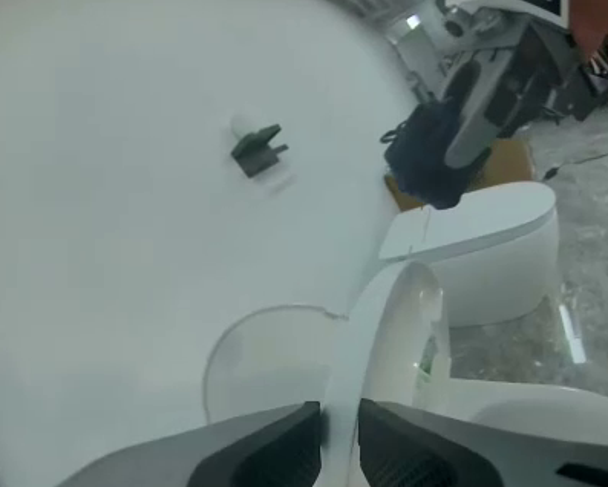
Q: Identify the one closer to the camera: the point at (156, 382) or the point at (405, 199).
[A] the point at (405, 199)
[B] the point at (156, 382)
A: B
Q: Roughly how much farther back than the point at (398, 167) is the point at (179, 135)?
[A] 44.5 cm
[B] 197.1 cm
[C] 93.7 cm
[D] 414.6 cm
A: A
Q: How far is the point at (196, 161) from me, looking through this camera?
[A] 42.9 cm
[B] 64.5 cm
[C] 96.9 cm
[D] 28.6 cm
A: B
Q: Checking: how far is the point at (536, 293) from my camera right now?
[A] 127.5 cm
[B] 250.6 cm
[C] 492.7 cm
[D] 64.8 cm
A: D
